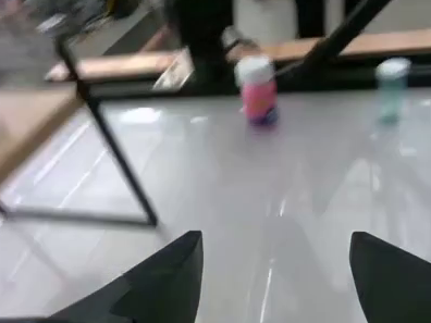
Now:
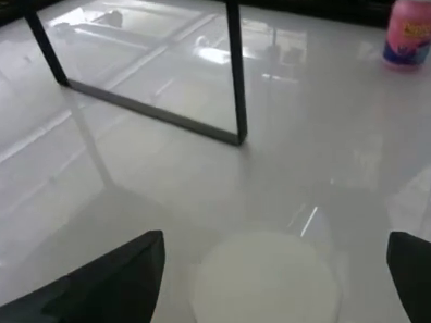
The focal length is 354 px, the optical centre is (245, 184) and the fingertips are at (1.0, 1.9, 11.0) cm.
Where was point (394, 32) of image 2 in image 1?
[248, 107]
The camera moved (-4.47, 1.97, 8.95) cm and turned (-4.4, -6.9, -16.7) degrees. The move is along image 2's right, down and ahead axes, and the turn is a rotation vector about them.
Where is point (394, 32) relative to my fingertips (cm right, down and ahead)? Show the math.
Match in image 1: (248, 107)
Lens distortion: small
Corrected for the turn = (248, 107) rotated by (4.4, 6.9, 16.7) degrees = (318, 88)
Shift in x = 318 − 394 = -76 px
Pixels from centre = 318 − 245 = 73 px
Depth = (focal length × move right − pixels from centre × move ahead) / shift = (354 × (-4.47) − 73 × 8.95) / (-76) = (-1582.38 − 653.35) / (-76) = -2235.73 / (-76) = 29.4 cm
Right of the camera ≈ 12.4 cm
Down from the camera ≈ -12.8 cm
From the fingertips = (right, down, depth) − fingertips = (12.4, -12.8, 29.4) − (1.0, 1.9, 11.0) = (11.4, -14.7, 18.4) cm
Would closing now pinch that exact spot? no
